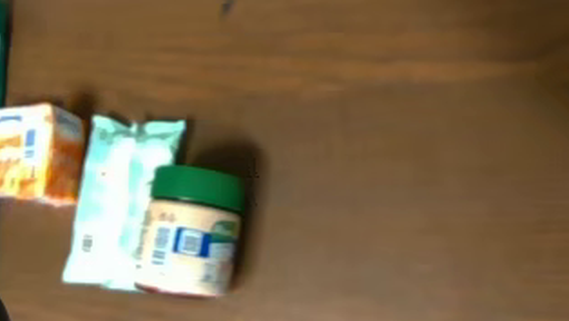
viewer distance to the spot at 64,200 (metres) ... 0.472
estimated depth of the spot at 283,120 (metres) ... 0.456
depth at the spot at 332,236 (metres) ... 0.426
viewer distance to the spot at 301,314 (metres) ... 0.420
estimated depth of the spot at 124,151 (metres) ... 0.459
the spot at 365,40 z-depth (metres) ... 0.451
